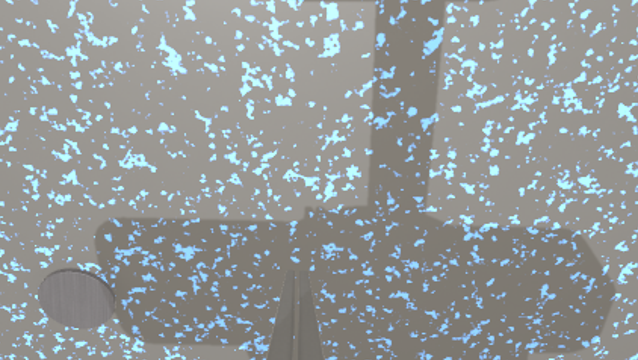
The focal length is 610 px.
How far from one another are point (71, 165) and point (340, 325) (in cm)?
10.1

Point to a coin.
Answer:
(76, 298)

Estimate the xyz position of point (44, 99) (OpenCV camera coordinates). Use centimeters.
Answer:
(-7.5, -2.2, 16.3)

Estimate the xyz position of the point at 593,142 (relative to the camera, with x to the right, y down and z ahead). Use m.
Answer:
(0.077, -0.010, 0.173)

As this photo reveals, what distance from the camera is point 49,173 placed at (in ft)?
0.58

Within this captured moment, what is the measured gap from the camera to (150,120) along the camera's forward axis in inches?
6.58

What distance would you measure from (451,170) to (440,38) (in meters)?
0.04

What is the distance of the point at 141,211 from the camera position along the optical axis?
0.18m

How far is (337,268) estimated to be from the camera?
0.20 meters

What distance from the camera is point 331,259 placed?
194 mm

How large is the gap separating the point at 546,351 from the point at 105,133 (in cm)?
16.4

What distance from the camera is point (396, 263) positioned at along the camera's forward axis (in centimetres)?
19.5

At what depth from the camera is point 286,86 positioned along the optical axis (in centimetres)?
16.2

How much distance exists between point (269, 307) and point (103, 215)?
0.203ft

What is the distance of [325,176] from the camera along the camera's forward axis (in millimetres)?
177
